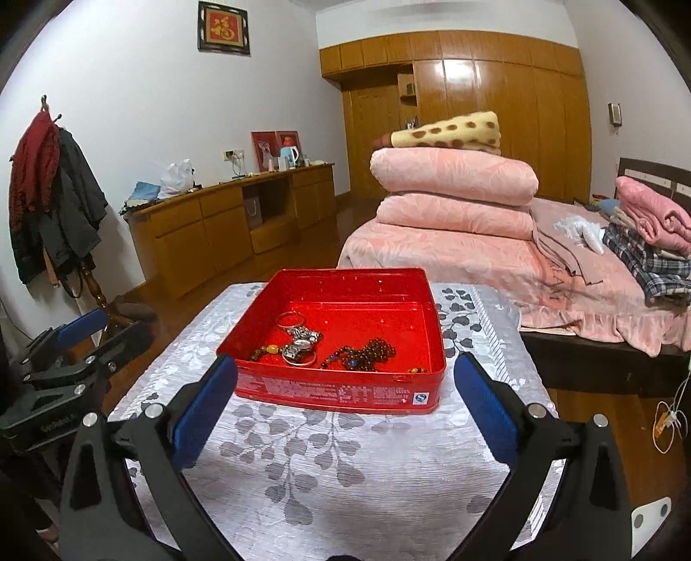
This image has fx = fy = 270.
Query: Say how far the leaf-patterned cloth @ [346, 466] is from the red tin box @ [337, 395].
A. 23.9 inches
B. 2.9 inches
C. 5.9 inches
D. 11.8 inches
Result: B
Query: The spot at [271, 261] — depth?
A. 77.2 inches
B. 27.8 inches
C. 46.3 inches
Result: A
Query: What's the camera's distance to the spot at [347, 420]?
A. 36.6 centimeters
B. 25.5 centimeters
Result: B
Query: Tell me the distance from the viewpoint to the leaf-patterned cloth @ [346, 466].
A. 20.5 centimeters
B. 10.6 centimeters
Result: A
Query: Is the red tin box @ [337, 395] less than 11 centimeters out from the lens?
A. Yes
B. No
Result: B
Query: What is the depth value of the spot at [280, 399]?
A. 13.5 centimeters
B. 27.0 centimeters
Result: B
